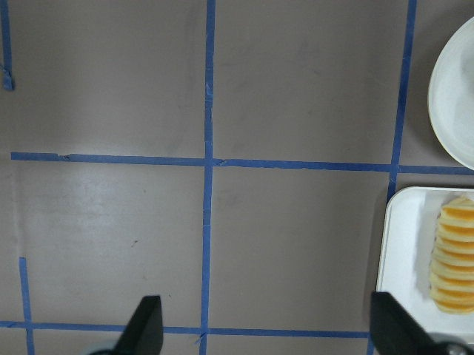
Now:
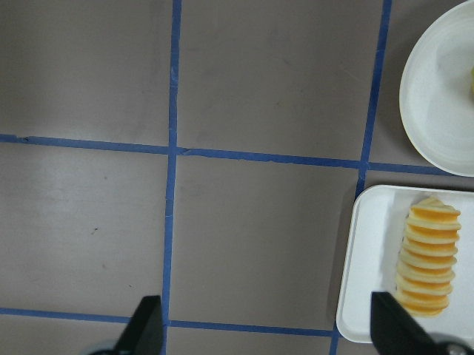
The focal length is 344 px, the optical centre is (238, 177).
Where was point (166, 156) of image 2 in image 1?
[202, 168]
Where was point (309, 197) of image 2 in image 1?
[342, 201]
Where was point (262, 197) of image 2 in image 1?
[297, 204]
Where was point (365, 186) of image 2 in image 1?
[396, 189]
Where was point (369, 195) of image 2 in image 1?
[401, 197]
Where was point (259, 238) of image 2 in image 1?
[295, 244]
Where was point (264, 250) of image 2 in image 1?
[300, 255]
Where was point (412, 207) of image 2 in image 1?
[444, 207]
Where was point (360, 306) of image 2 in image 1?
hidden
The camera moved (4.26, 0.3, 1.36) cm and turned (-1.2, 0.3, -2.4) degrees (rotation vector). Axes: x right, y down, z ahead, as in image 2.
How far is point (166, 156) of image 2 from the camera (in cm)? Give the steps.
In image 1: (202, 168)
Lens distortion: small
Corrected for the turn = (202, 168) rotated by (1.2, -0.3, 2.4) degrees = (201, 159)
Shift in x = 201 − 166 = 35 px
Pixels from centre = 201 − 238 = -37 px
Depth = (focal length × move right − pixels from centre × move ahead) ÷ shift = (344 × 4.26 − (-37) × 1.36) ÷ 35 = (1465.44 − (-50.32)) ÷ 35 = 1515.76 ÷ 35 = 43.3 cm
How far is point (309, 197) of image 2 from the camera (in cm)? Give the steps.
In image 1: (342, 201)
Lens distortion: small
Corrected for the turn = (342, 201) rotated by (1.2, -0.3, 2.4) degrees = (339, 198)
Shift in x = 339 − 309 = 30 px
Pixels from centre = 339 − 238 = 101 px
Depth = (focal length × move right − pixels from centre × move ahead) ÷ shift = (344 × 4.26 − 101 × 1.36) ÷ 30 = (1465.44 − 137.36) ÷ 30 = 1328.08 ÷ 30 = 44.3 cm
